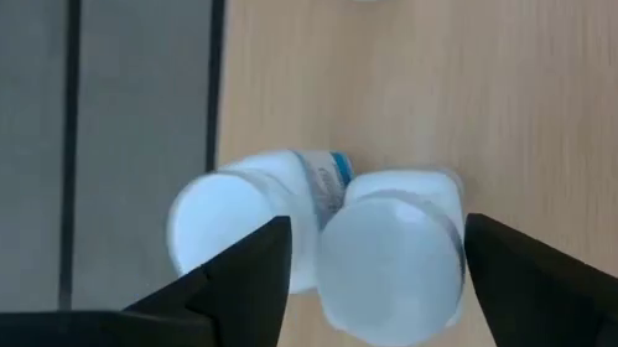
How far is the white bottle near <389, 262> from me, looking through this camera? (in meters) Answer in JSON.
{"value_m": 0.095}
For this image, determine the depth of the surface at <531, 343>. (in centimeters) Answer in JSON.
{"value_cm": 7.2}
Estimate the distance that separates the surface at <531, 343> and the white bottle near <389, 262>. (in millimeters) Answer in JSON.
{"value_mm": 34}
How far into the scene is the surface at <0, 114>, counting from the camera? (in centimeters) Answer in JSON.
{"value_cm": 162.3}
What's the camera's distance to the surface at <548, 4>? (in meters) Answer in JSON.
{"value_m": 0.151}
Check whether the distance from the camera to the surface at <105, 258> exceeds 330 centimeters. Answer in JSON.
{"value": false}
